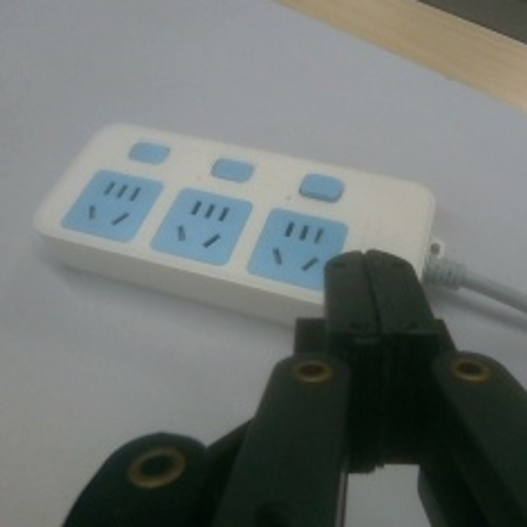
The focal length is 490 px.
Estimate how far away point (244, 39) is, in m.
0.326
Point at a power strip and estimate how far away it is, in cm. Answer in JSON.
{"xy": [208, 219], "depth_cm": 20.7}
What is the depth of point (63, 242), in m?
0.205
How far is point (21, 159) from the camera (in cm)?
26.5
